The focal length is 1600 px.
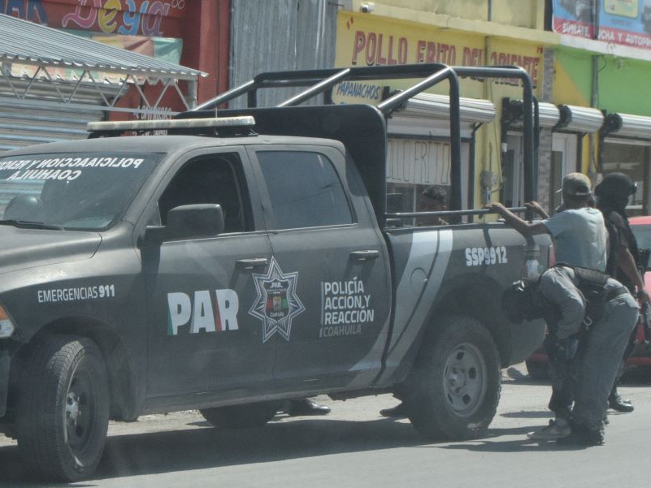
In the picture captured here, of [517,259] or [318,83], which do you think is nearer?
[517,259]

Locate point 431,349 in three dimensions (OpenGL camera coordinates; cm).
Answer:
(69, -69, -1054)

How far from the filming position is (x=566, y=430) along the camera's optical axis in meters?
10.6

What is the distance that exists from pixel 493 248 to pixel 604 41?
15921 mm

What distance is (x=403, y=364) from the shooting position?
410 inches

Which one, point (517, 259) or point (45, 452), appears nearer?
point (45, 452)

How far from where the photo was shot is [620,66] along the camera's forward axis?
2686 cm

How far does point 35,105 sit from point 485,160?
8903 millimetres

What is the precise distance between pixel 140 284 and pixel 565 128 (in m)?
17.1

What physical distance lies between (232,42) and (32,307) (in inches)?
439

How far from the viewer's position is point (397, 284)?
10219 mm

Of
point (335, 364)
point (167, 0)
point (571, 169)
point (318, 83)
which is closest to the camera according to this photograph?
point (335, 364)

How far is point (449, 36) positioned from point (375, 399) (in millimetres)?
10301

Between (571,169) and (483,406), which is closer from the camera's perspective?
(483,406)

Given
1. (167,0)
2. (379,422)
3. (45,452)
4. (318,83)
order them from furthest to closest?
(167,0) > (318,83) > (379,422) > (45,452)

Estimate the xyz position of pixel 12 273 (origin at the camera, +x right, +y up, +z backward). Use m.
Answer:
(-1.60, -0.15, -8.11)

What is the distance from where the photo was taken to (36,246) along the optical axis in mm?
8335

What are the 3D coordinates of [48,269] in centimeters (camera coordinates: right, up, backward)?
(-143, -13, -823)

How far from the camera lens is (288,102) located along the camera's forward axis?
1144 cm

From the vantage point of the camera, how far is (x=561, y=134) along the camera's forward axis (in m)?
25.5

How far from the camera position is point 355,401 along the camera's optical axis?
532 inches

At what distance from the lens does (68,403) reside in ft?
27.2

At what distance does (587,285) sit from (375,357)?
157 centimetres
